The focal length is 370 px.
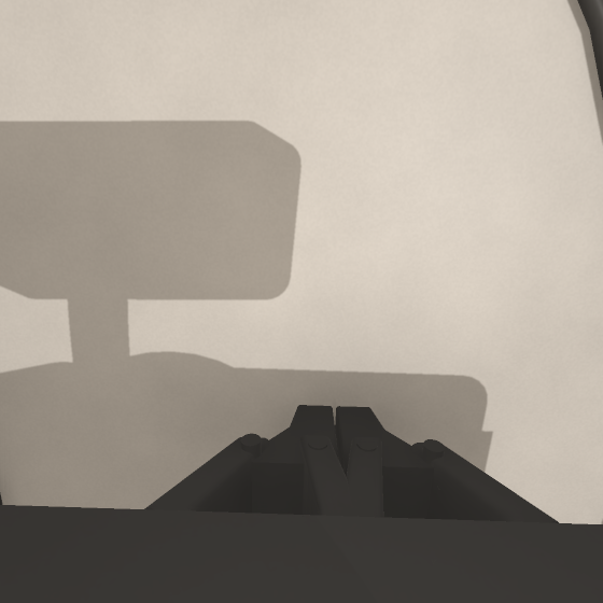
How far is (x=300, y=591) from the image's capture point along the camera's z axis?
0.04 meters

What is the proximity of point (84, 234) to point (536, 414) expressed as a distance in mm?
133

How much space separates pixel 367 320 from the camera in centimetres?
9.9

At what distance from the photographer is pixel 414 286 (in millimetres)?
96

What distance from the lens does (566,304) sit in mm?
97

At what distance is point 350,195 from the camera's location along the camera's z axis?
0.296ft

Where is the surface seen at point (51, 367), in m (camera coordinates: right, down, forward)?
(-0.071, 0.019, 0.104)

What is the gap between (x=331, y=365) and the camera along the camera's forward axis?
0.10 m

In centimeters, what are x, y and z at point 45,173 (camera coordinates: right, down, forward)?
(-6.2, -3.1, 9.0)

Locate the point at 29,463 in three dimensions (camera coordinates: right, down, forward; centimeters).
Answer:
(-8.4, 5.0, 11.3)

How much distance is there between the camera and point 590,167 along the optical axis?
88mm

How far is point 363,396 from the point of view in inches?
4.15

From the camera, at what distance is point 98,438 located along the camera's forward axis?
0.363 feet

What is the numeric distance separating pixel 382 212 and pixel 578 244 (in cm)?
5.0
